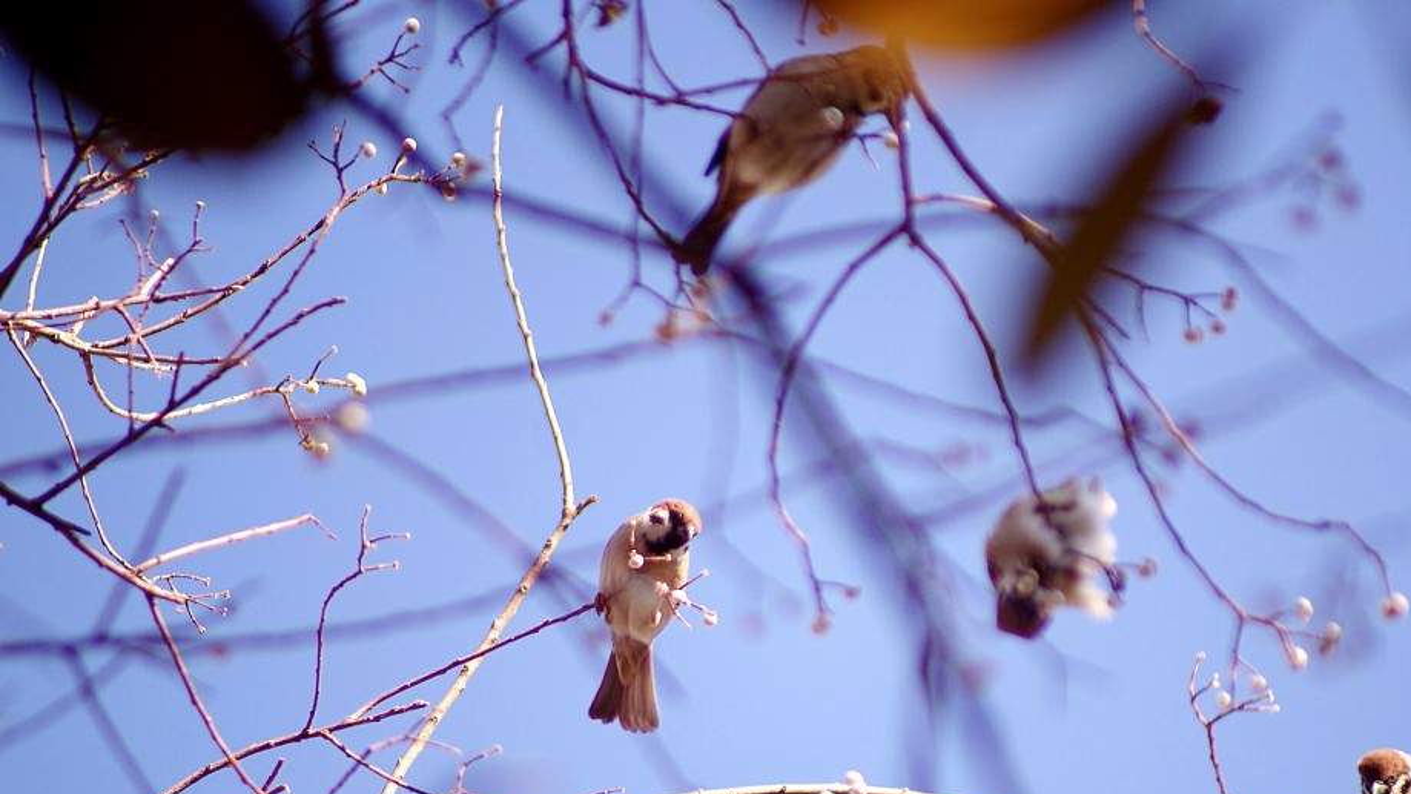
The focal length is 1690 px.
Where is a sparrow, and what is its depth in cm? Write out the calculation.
Position in the image: (641, 607)
Opposite edges: (624, 727), (662, 499)
Apparent span = sqrt((662 - 624)^2 + (727 - 499)^2) = 231 px
True span: about 12.7 cm
Distance = focal length * true span / apparent span = 1690 * 12.7 / 231 = 92.9 cm
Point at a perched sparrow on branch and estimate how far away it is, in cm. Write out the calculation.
Position in the image: (794, 132)
Opposite edges: (676, 252), (886, 51)
Apparent span = sqrt((886 - 676)^2 + (252 - 51)^2) = 291 px
True span: about 12.3 cm
Distance = focal length * true span / apparent span = 1690 * 12.3 / 291 = 71.4 cm
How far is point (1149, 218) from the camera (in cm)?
52.8
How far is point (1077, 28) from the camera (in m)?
0.507
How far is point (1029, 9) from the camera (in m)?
0.498
